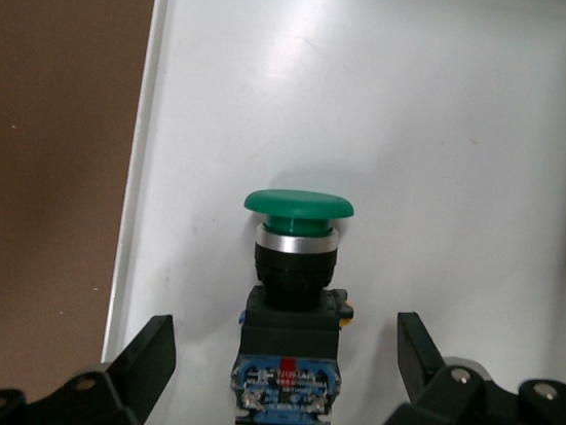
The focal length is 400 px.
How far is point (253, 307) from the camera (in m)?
0.132
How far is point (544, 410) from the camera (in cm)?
9.1
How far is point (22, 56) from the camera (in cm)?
23.6
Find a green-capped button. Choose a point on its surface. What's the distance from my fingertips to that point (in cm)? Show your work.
Where the fingertips would meet: at (286, 324), depth: about 16.4 cm
Green-capped button: at (297, 213), depth: about 12.5 cm
Ahead = object depth - fingertip depth = 12.5 - 16.4 = -3.9 cm
Right of the fingertips: about 0.6 cm
Down from the fingertips: about -4.9 cm
Total distance = sqrt(ahead^2 + right^2 + down^2) = sqrt((-3.9)^2 + 0.6^2 + (-4.9)^2) = 6.3 cm
